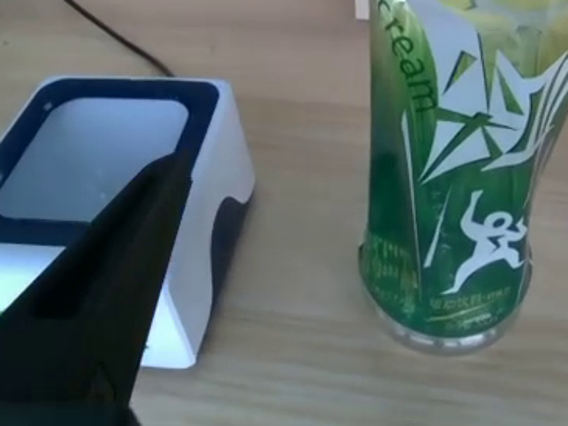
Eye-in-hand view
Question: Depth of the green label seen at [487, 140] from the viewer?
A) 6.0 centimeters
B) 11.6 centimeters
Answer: B

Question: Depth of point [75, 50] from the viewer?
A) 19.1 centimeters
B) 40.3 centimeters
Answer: B

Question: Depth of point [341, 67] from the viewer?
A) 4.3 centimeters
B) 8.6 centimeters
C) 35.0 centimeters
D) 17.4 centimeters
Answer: C

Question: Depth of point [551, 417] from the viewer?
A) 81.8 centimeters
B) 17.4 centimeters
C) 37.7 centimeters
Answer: B

